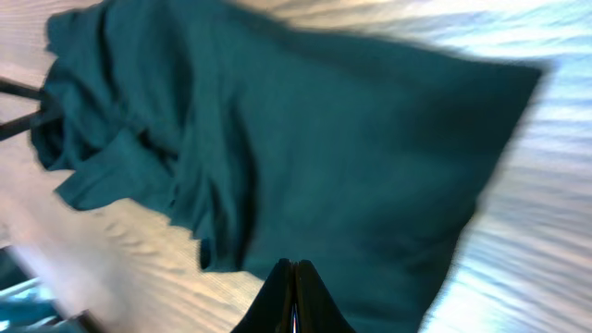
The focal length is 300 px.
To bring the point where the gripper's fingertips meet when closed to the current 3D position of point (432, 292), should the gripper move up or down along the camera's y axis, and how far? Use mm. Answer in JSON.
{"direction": "down", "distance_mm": 41}

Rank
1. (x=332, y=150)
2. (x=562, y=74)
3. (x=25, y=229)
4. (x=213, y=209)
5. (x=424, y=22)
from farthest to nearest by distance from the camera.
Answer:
(x=25, y=229) → (x=213, y=209) → (x=332, y=150) → (x=424, y=22) → (x=562, y=74)

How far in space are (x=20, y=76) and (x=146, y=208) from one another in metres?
0.398

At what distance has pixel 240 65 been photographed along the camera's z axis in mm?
224

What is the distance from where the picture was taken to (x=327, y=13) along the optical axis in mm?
191

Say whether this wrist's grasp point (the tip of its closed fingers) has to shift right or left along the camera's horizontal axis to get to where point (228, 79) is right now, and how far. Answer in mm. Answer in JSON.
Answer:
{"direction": "left", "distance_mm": 50}

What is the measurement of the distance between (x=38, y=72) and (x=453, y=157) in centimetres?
58.6

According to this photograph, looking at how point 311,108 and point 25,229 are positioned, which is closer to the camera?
point 311,108

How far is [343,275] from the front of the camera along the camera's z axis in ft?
0.676

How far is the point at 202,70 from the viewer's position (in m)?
0.247

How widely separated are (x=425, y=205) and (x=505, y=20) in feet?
0.329

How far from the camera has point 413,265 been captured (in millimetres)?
181

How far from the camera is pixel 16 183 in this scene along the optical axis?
1.988ft

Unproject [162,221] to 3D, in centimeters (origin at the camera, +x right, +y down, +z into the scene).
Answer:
(-14.4, 6.2, 32.8)

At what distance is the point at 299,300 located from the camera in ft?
0.223

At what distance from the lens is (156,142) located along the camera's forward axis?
0.978 feet

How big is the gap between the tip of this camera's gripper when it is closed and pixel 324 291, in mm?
27

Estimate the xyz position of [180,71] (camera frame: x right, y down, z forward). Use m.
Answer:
(-0.099, -0.082, 0.263)

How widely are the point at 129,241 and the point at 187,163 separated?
180mm

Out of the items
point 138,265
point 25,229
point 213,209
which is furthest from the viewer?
point 25,229

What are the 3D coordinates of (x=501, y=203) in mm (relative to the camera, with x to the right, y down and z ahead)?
(108, 19, 154)

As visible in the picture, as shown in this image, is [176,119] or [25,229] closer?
[176,119]

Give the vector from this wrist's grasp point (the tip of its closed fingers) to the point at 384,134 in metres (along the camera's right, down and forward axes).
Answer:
(0.054, -0.053, 0.082)

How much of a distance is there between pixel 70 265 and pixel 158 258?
0.913ft

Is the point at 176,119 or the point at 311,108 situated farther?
the point at 176,119

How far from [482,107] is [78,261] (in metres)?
0.584

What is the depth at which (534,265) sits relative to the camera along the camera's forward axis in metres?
0.150
